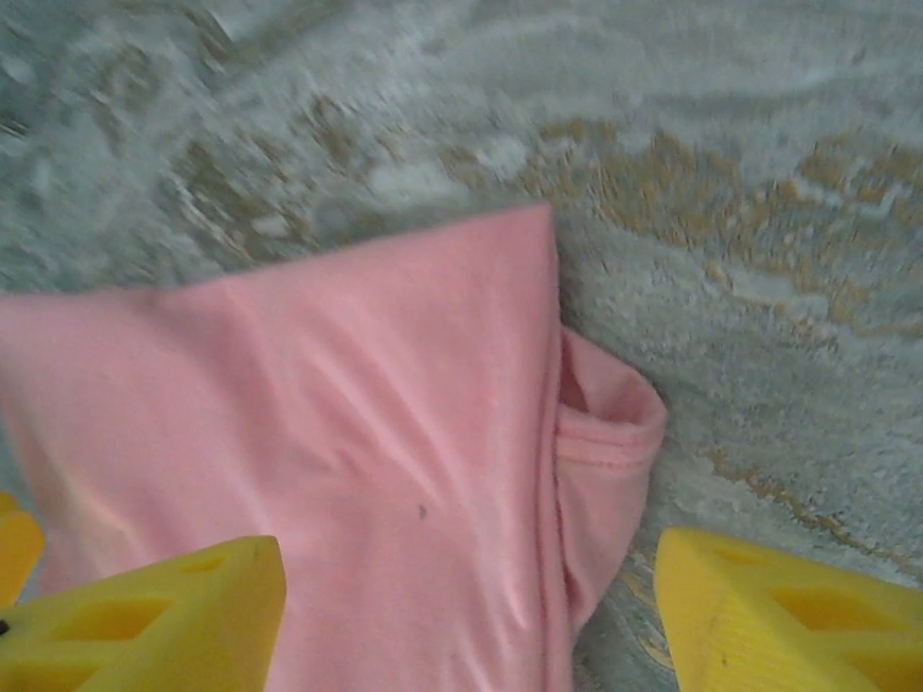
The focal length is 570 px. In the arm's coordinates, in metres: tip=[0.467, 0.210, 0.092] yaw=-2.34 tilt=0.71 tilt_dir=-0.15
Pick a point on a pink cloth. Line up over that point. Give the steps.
Pink cloth: pixel (382, 404)
Spot straight below the gripper: (574, 502)
Offset right in the image ≈ -0.058 m
Offset up in the image ≈ 0.028 m
Image right, in the arm's axes = (cos(yaw), sin(yaw)) = (cos(-2.34), sin(-2.34)) = (-0.696, -0.718)
Image up, in the arm's axes = (-sin(yaw), cos(yaw)) = (0.718, -0.696)
Move = offset right * image right + offset up * image up = -0.058 * (-0.696, -0.718) + 0.028 * (0.718, -0.696) = (0.060, 0.022) m
Target = tip + move = (0.467, 0.210) + (0.060, 0.022) = (0.527, 0.232) m
Length of the move = sqrt(0.060^2 + 0.022^2) = 0.064 m
Already lined up (within 0.02 m)? 0.064 >= 0.02, so no
